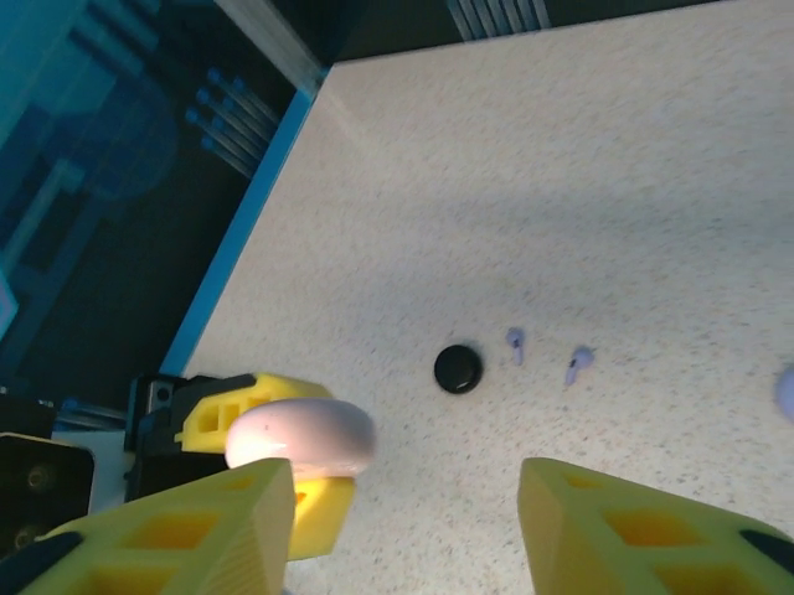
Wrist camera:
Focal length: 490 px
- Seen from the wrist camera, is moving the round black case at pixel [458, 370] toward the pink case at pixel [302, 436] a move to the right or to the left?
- Left.
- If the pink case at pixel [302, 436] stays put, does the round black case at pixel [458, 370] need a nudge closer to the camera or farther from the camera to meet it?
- Closer.
